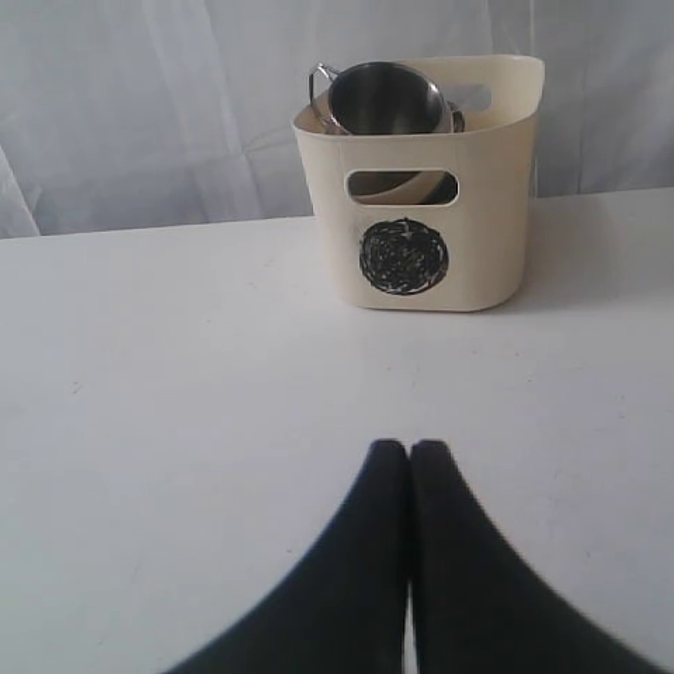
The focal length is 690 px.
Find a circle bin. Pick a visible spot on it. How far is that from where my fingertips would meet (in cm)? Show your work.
Where the fingertips would meet: at (408, 490), depth: about 12.0 cm
Circle bin: at (452, 256), depth: about 49.2 cm
Ahead = object depth - fingertip depth = 49.2 - 12.0 = 37.2 cm
Right of the fingertips: about 3.7 cm
Down from the fingertips: about -6.8 cm
Straight-line distance = sqrt(ahead^2 + right^2 + down^2) = sqrt(37.2^2 + 3.7^2 + (-6.8)^2) = 38.0 cm
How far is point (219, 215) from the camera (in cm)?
80.7
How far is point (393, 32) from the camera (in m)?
0.706
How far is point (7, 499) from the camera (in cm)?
39.2
